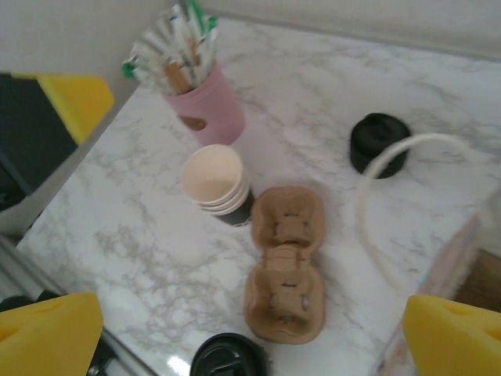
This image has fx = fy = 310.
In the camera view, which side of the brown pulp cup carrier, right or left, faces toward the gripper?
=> left
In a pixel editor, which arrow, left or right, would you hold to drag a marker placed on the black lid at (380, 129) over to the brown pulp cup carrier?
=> left
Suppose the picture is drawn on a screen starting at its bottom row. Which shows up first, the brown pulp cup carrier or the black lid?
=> the brown pulp cup carrier
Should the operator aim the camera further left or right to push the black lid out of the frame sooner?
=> left
